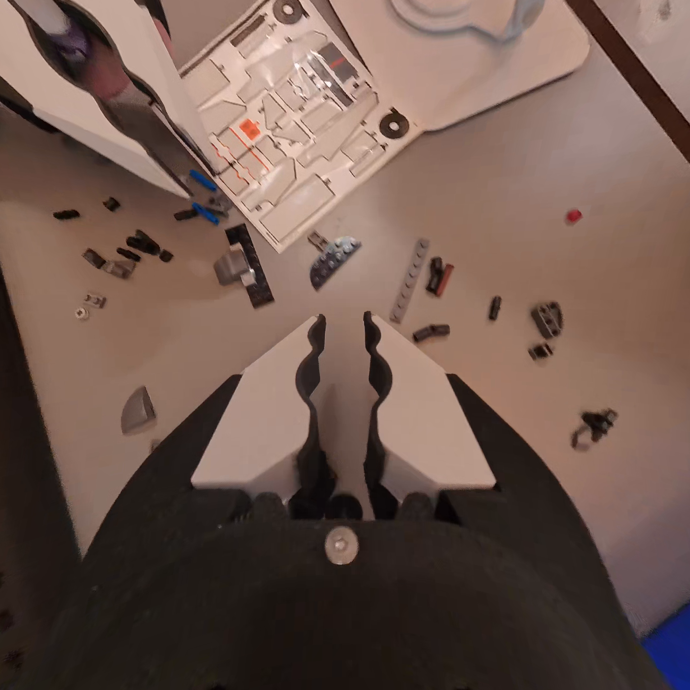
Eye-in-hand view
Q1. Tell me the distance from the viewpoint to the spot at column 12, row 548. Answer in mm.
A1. About 169 millimetres

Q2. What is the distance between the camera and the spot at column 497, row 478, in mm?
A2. About 64 millimetres

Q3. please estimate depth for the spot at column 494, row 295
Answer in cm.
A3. About 20.5 centimetres

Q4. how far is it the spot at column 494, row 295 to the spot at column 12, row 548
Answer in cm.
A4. About 33.9 centimetres

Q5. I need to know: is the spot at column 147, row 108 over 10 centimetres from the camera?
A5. Yep

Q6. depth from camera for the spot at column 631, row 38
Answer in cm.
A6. About 23.4 centimetres

